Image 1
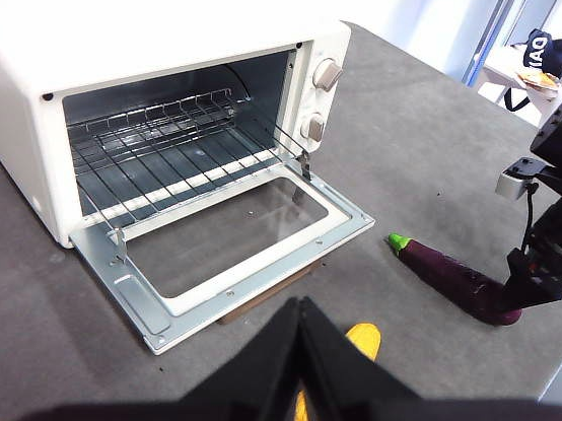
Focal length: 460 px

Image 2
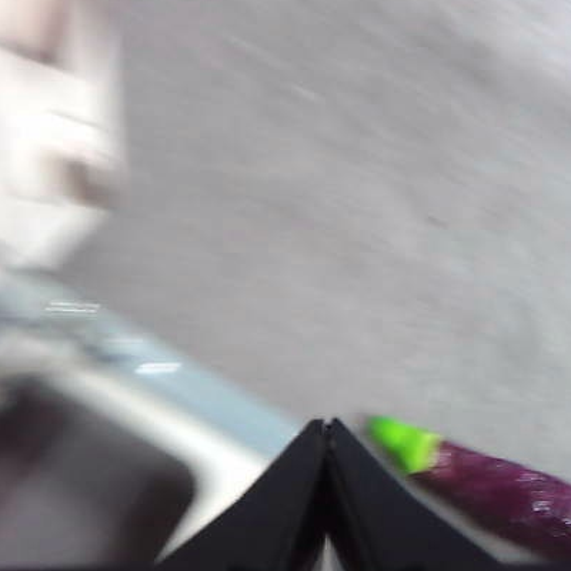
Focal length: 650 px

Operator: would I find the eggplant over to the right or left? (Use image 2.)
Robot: Right
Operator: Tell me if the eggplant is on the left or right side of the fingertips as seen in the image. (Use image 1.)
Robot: Right
